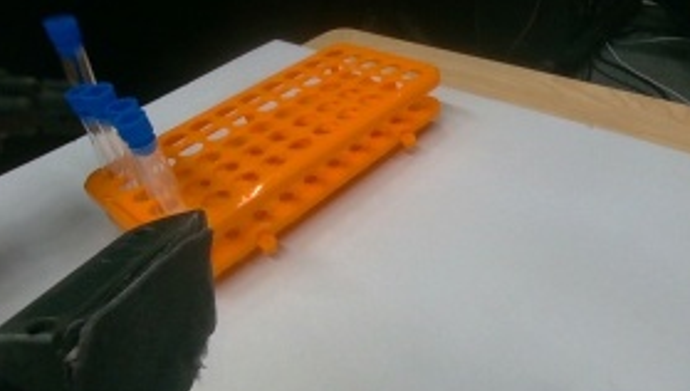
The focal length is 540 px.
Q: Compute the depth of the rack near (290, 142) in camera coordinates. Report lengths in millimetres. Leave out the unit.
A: 367
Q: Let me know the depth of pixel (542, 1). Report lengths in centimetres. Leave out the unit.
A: 142.3
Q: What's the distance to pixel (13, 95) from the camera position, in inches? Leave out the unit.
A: 13.5
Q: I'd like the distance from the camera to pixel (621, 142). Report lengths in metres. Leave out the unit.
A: 0.371
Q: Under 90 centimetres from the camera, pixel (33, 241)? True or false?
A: True.
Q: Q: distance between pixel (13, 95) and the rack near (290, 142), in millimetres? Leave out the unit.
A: 165
